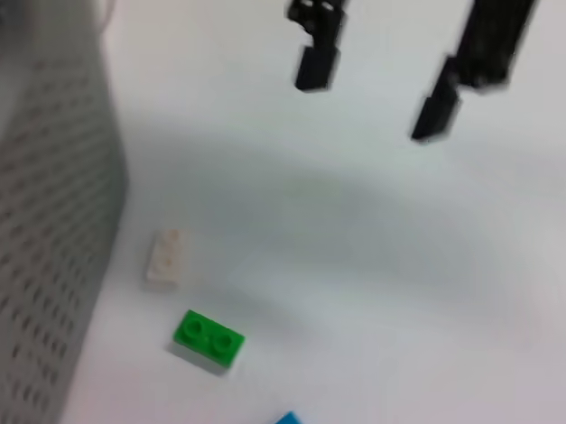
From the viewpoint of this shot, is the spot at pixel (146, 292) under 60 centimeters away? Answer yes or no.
yes
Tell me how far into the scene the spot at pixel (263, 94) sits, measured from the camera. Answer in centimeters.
34.0 centimeters or so.
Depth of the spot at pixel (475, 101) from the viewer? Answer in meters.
0.349 meters.
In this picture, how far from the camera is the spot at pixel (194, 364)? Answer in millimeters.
265 millimeters, roughly.
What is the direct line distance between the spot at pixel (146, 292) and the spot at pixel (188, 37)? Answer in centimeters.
About 17.2 centimeters apart.
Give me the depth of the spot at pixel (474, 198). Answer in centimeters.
31.6 centimeters from the camera.
